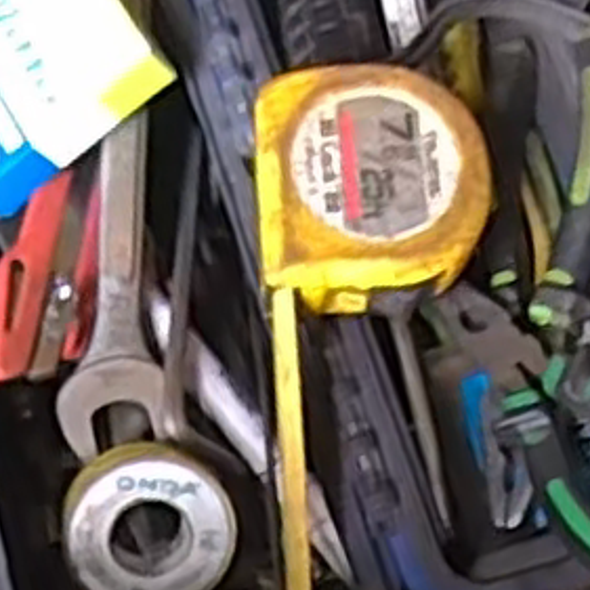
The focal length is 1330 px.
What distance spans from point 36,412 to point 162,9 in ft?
0.495

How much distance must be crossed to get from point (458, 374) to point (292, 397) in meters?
0.072

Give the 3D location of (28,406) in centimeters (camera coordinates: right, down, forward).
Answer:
(-8.7, 3.6, 43.4)

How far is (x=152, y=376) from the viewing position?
0.440 metres

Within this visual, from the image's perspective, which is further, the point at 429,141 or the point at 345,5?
the point at 345,5

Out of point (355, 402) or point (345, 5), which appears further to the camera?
point (345, 5)

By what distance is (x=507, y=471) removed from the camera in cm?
42.2

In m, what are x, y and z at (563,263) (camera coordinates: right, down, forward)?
(0.089, -0.010, 0.443)

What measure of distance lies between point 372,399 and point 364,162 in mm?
73

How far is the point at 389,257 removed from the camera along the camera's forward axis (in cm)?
40.1

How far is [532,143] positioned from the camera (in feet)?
1.609

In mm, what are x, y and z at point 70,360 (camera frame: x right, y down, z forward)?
(-73, 21, 439)

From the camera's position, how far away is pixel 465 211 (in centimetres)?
40.9

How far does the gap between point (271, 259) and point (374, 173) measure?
42 mm

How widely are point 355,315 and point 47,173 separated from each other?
115 mm

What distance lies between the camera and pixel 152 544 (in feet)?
1.400

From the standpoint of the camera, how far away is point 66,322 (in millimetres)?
438

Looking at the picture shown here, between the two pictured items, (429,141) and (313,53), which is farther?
(313,53)

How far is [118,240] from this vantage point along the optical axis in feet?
1.490

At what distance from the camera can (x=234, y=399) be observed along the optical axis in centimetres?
45.1

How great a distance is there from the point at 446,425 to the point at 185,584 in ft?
0.328
